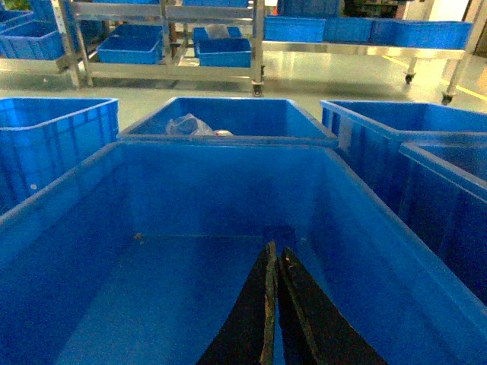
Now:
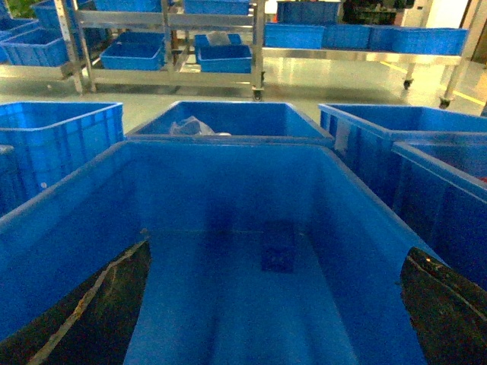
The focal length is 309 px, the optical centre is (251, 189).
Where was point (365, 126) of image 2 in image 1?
[370, 125]
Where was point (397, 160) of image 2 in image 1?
[405, 162]
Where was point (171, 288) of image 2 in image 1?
[166, 299]
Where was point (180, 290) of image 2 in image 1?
[175, 301]
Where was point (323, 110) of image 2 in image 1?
[325, 107]
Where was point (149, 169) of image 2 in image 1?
[143, 171]
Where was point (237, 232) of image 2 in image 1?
[236, 237]
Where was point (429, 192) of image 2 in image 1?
[439, 198]
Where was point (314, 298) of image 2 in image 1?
hidden
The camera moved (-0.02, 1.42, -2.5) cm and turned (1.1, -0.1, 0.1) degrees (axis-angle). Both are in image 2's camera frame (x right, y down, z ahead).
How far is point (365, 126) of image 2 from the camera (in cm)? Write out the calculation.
Same point in image 1: (370, 125)
Lens distortion: small
Corrected for the turn = (370, 125) rotated by (-1.1, 0.1, -0.1) degrees = (370, 131)
Shift in x = 370 - 365 = 5 px, too small to triangulate
Estimated depth ~ 59.2 cm
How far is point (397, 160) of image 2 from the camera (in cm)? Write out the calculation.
Same point in image 1: (405, 162)
Lens distortion: small
Corrected for the turn = (405, 162) rotated by (-1.1, 0.1, -0.1) degrees = (405, 168)
Shift in x = 405 - 397 = 8 px, too small to triangulate
Estimated depth ~ 49.2 cm
